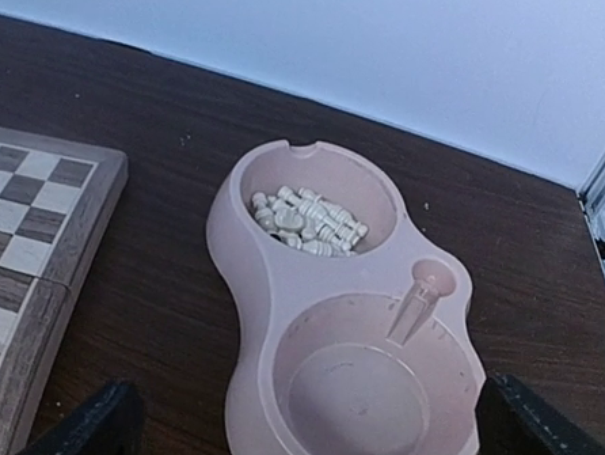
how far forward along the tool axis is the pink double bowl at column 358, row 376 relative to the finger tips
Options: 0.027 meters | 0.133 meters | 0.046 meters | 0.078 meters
0.133 meters

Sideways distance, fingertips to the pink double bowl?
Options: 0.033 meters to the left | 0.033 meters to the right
0.033 meters to the right

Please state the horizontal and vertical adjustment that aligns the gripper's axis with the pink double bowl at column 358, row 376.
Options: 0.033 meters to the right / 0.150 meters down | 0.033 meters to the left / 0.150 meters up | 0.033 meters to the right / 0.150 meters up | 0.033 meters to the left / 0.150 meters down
0.033 meters to the right / 0.150 meters down

